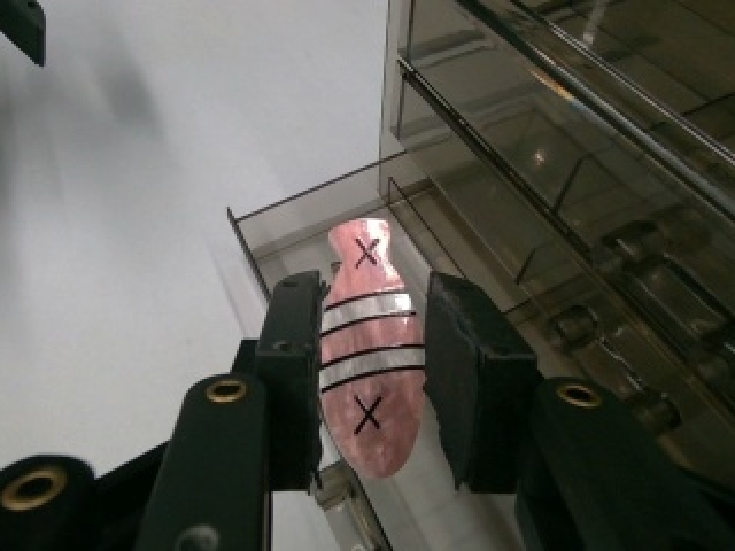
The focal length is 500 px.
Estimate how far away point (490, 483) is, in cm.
7.3
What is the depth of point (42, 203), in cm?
23.9
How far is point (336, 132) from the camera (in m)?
0.254
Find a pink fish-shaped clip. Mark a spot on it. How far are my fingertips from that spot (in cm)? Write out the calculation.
Where the fingertips would meet: pixel (362, 304), depth: about 11.2 cm
Pink fish-shaped clip: pixel (373, 350), depth: about 9.1 cm
Forward = object depth - fingertip depth = 9.1 - 11.2 = -2.1 cm
Right of the fingertips: about 0.0 cm
Down from the fingertips: about 0.7 cm
Straight-line distance = sqrt(forward^2 + right^2 + down^2) = sqrt((-2.1)^2 + 0.0^2 + 0.7^2) = 2.2 cm
